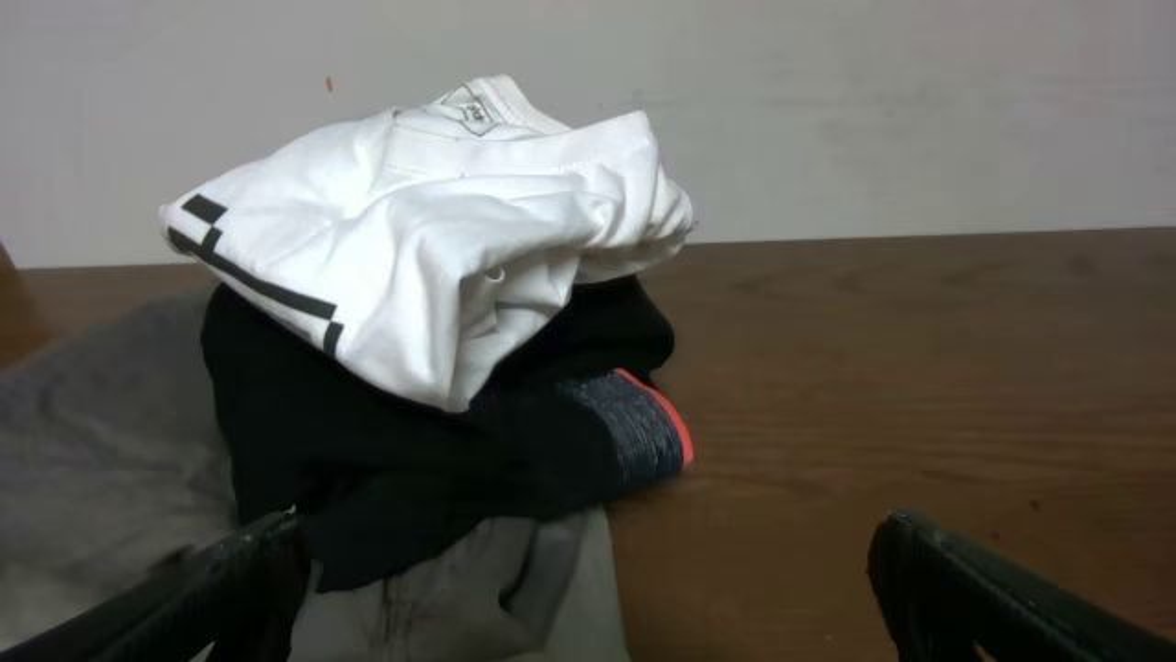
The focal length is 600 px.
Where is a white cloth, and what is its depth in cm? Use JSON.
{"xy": [410, 236], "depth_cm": 21.7}
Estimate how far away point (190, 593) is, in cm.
6.8
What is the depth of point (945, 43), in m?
0.545
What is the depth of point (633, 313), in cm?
31.4
